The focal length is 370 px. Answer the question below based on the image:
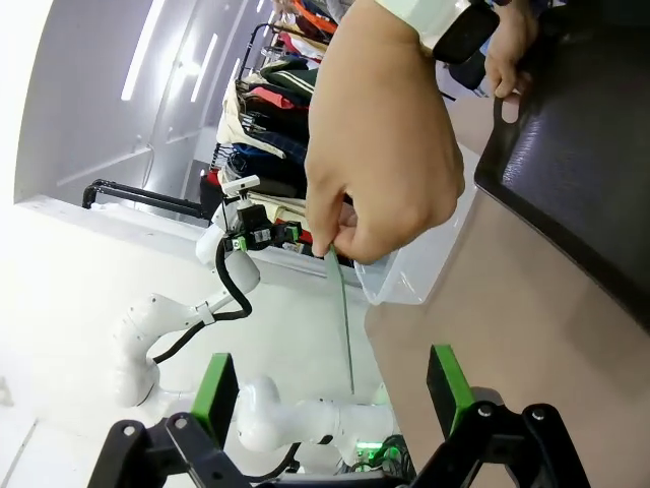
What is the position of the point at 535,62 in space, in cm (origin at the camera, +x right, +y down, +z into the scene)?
(29.9, -27.1, 41.1)

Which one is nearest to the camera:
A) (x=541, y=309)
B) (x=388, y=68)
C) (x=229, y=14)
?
(x=388, y=68)

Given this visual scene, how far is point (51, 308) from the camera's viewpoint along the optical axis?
1.794 m

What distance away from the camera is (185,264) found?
1.778 metres

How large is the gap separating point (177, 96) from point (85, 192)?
8.891ft

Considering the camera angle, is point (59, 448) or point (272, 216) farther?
point (59, 448)

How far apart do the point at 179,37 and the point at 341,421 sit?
3.959 metres

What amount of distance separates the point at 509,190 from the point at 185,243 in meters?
1.803

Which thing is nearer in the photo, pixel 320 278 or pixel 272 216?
pixel 272 216

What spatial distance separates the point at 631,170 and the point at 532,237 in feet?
0.592

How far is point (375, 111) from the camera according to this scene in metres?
0.189

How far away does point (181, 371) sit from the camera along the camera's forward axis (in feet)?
6.667

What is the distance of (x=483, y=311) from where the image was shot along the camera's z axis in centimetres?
48.9

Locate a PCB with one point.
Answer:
[343,316]

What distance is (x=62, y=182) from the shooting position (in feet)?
6.721

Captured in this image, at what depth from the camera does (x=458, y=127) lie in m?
0.702

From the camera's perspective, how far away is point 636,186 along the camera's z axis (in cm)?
25.3

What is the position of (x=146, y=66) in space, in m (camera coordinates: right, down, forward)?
(-1.645, -1.713, 2.781)
